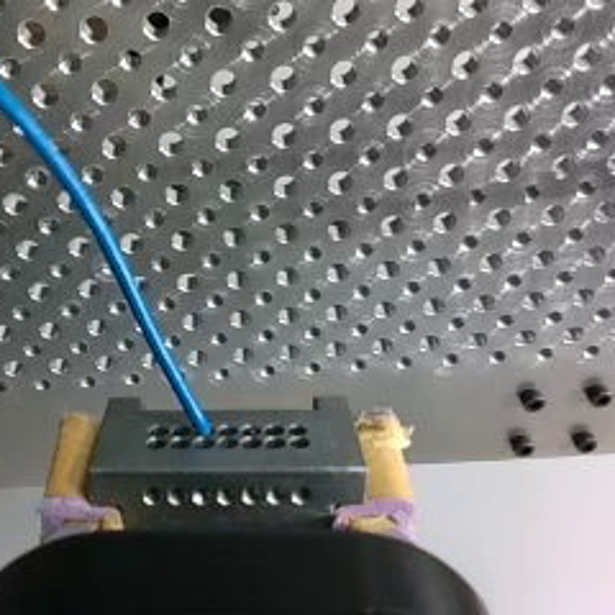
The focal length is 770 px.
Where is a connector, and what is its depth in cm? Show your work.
Position in the image: (219, 462)
Edges: (90, 463), (365, 463)
Apparent span = 365 - 90 = 275 px
Actual span ~ 3.9 cm
Depth = focal length * actual span / apparent span = 770 * 3.9 / 275 = 10.9 cm
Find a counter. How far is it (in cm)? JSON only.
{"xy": [390, 193], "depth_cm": 28.2}
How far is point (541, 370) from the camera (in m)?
0.34
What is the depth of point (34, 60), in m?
0.25
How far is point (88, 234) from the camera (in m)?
0.29
